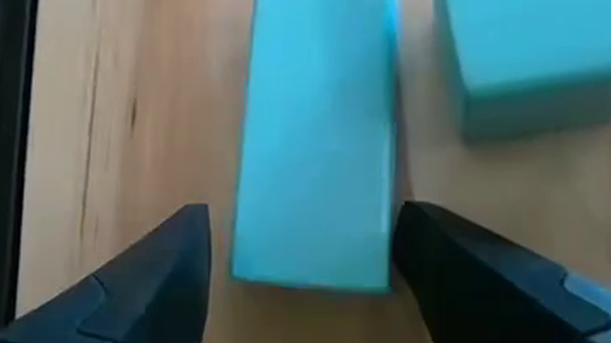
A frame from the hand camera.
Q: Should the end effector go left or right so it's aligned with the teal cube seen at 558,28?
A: right
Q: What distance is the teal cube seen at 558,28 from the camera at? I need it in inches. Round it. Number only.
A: 3
